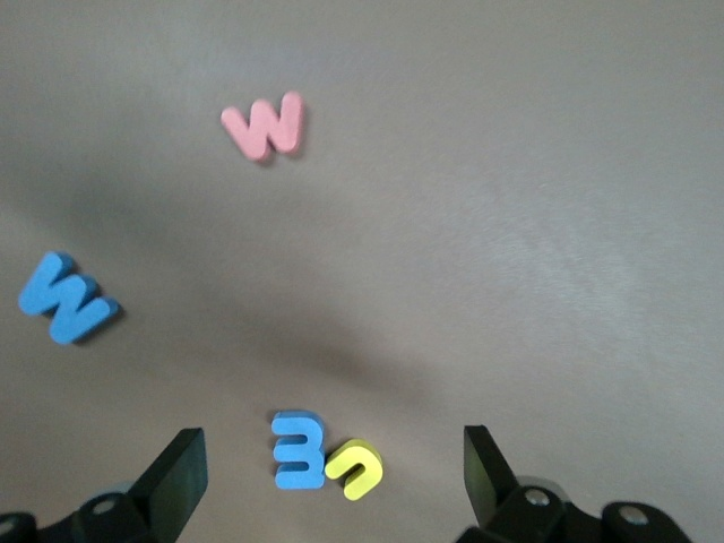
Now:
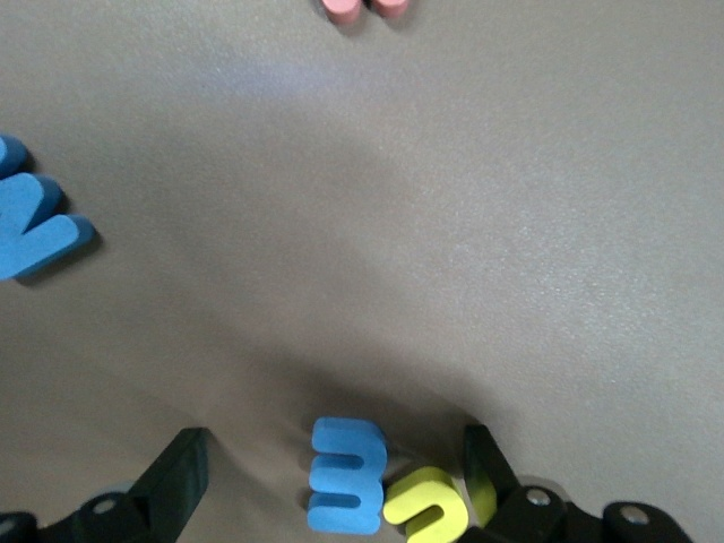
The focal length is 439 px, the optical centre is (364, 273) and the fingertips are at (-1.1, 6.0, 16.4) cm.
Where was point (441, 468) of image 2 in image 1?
[363, 439]
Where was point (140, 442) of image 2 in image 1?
[149, 442]
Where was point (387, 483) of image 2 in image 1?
[328, 452]
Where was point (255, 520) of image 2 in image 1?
[241, 487]
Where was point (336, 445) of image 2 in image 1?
[289, 429]
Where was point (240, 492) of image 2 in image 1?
[229, 469]
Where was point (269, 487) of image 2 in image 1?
[249, 463]
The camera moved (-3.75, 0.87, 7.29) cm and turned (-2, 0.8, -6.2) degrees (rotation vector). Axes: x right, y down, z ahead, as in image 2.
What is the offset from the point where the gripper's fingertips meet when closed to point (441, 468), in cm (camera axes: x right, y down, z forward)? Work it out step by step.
Match in image 1: (363, 439)
Lens distortion: small
With the camera's turn undone = (363, 439) rotated by (2, -0.8, 6.2) degrees = (340, 420)
Disparity in x = 340 - 441 = -101 px
Pixels from centre = 340 - 364 = -24 px
Depth = (focal length * move right - pixels from centre * move ahead) / disparity = (439 * (-3.75) - (-24) * 7.29) / (-101) = (-1646.25 - (-174.96)) / (-101) = -1471.29 / (-101) = 14.6 cm
Right of the camera = (x - centre x) * depth / focal length = (441 - 364) * 14.6 / 439 = 2.6 cm
Down from the camera = (y - centre y) * depth / focal length = (468 - 273) * 14.6 / 439 = 6.5 cm
From the fingertips = (right, down, depth) - fingertips = (2.6, 6.5, 14.6) - (-1.1, 6.0, 16.4) = (3.7, 0.5, -1.8) cm
If I closed now, would that point be between the fingertips? maybe
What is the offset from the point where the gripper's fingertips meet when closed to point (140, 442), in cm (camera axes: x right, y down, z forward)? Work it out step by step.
Match in image 1: (149, 442)
Lens distortion: small
With the camera's turn undone = (149, 442) rotated by (2, -0.8, 6.2) degrees = (128, 402)
Disparity in y = 402 - 442 = -40 px
Pixels from centre = 402 - 273 = 129 px
Depth = (focal length * move down - pixels from centre * move ahead) / disparity = (439 * 0.87 - 129 * 7.29) / (-40) = (381.93 - 940.41) / (-40) = -558.48 / (-40) = 14.0 cm
Right of the camera = (x - centre x) * depth / focal length = (140 - 364) * 14.0 / 439 = -7.1 cm
Down from the camera = (y - centre y) * depth / focal length = (442 - 273) * 14.0 / 439 = 5.4 cm
From the fingertips = (right, down, depth) - fingertips = (-7.1, 5.4, 14.0) - (-1.1, 6.0, 16.4) = (-6.0, -0.6, -2.4) cm
If I closed now, would that point be between the fingertips? no
